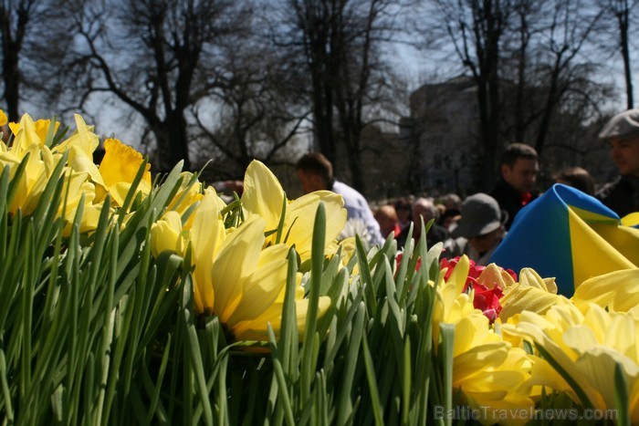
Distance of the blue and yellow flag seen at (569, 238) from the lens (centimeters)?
~240.7 cm
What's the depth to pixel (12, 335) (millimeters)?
~1842 mm
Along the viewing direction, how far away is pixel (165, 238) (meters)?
~1.903 m
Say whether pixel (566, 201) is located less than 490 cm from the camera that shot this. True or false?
true
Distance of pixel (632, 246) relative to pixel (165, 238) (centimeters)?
~117.9 cm
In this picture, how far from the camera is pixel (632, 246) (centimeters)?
~241.9 cm
